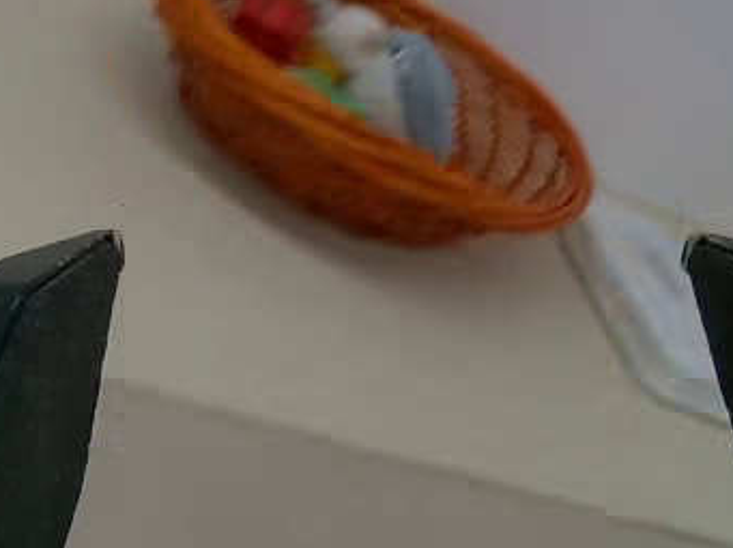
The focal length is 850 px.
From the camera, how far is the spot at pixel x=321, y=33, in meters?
0.442m.

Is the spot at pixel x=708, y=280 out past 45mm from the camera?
Yep.

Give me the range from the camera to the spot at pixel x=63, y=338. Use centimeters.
8.3cm.

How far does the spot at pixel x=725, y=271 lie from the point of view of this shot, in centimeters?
9.7cm.

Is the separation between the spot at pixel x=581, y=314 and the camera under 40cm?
Nope.

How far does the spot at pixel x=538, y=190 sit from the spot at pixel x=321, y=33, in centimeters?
15.5cm.

